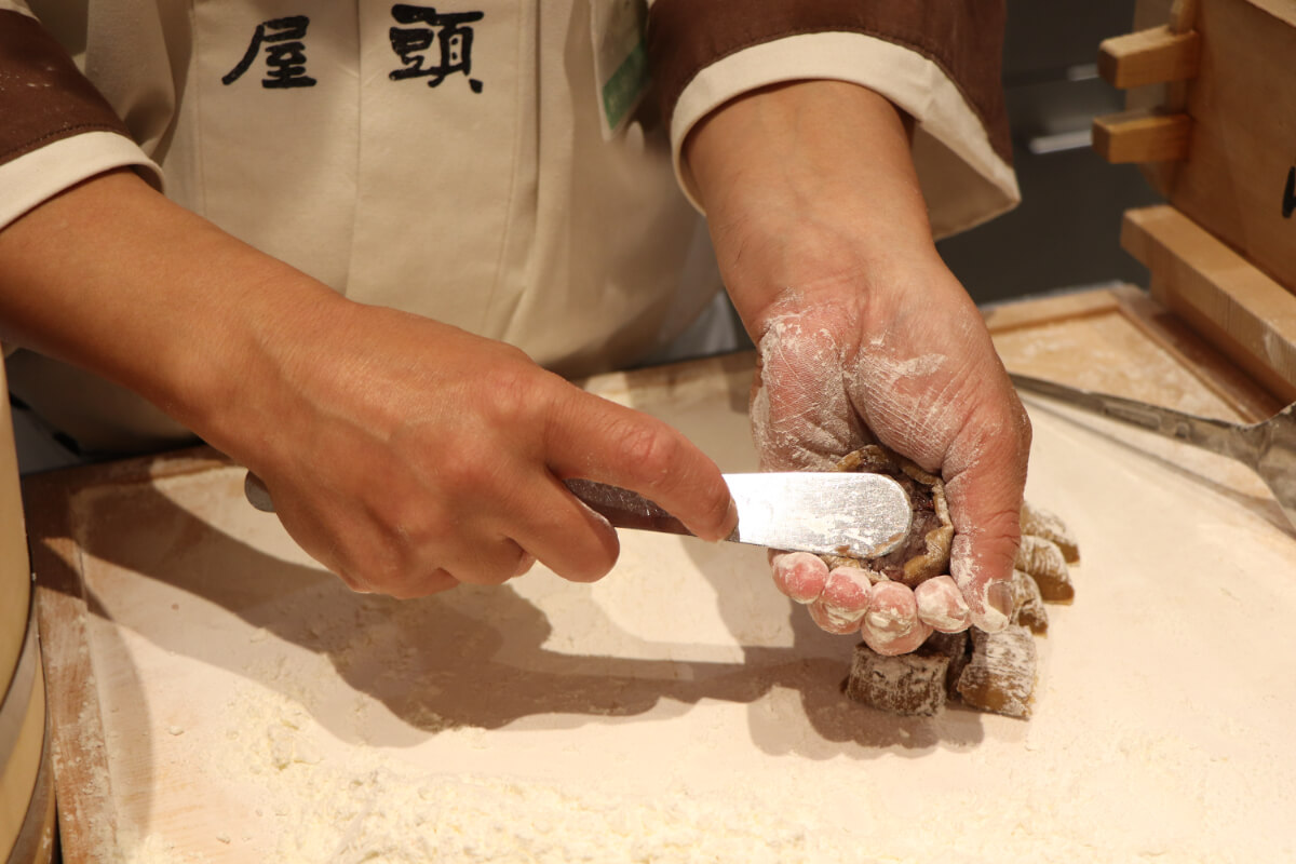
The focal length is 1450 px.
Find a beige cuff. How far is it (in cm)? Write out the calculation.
Location: (890, 77)
Edges: (712, 64), (1015, 175)
Apparent size = √((1015 - 712)² + (175 - 64)²) = 323 px
True size ≈ 11.4 cm
Depth = focal length × true size / apparent size = 1450 × 11.4 / 323 = 51.2 cm
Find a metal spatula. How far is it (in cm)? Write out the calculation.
Location: (763, 508)
Edges: (244, 487), (907, 518)
Apparent size = √((907 - 244)² + (518 - 487)²) = 664 px
True size ≈ 19.4 cm
Depth = focal length × true size / apparent size = 1450 × 19.4 / 664 = 42.4 cm
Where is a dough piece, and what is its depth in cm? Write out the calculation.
Location: (921, 528)
Edges: (883, 447), (920, 583)
Apparent size = √((920 - 883)² + (583 - 447)²) = 141 px
True size ≈ 4.2 cm
Depth = focal length × true size / apparent size = 1450 × 4.2 / 141 = 43.2 cm
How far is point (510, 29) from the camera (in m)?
0.50
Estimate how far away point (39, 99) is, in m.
0.42
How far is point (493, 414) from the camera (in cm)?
39.6
